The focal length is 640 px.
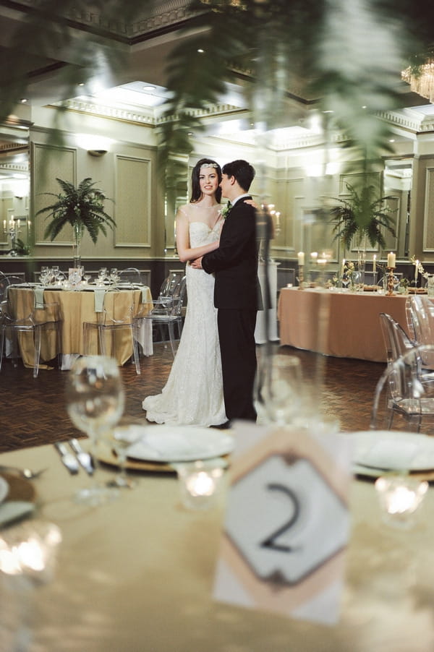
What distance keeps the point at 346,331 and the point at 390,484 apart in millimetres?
6074

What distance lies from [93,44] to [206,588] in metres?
0.51

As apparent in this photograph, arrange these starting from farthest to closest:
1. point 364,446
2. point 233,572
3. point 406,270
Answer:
point 406,270, point 364,446, point 233,572

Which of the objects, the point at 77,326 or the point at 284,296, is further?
the point at 77,326

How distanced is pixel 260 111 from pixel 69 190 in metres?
0.45

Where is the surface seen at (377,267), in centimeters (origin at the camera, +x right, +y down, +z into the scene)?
(211, -77, 849)

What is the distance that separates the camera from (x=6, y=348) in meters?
6.47

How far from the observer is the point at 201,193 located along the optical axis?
2.13 meters

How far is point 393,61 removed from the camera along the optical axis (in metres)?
0.49

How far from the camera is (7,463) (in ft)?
3.27

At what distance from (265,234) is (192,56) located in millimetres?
218

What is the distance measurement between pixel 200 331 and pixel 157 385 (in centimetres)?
144

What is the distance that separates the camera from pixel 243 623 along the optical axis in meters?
0.59

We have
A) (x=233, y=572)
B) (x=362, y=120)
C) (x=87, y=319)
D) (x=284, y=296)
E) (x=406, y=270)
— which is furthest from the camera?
(x=406, y=270)

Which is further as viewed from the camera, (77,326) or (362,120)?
(77,326)

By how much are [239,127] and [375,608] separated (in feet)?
1.52

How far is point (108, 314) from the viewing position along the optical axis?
19.6 feet

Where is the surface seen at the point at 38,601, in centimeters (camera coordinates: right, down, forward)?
(-17, 27, 63)

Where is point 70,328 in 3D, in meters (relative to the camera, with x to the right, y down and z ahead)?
(-1.36, 0.02, 6.00)

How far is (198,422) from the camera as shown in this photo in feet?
13.5

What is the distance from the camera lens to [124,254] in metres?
9.22

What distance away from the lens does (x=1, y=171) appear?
7191 millimetres

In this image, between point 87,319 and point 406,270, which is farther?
point 406,270
